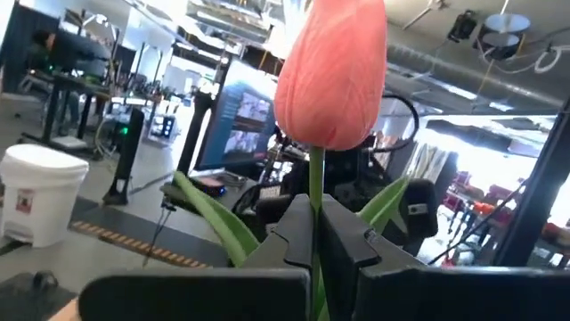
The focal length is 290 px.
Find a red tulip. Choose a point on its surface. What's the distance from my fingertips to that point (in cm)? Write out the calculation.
Where the fingertips would meet: pixel (314, 214), depth: about 11.0 cm
Red tulip: pixel (331, 77), depth: about 8.3 cm
Ahead = object depth - fingertip depth = 8.3 - 11.0 = -2.7 cm
Right of the fingertips: about 0.3 cm
Down from the fingertips: about -4.4 cm
Distance = sqrt(ahead^2 + right^2 + down^2) = sqrt((-2.7)^2 + 0.3^2 + (-4.4)^2) = 5.2 cm
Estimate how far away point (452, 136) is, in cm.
451.9
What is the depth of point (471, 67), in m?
3.692
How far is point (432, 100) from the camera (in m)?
4.499
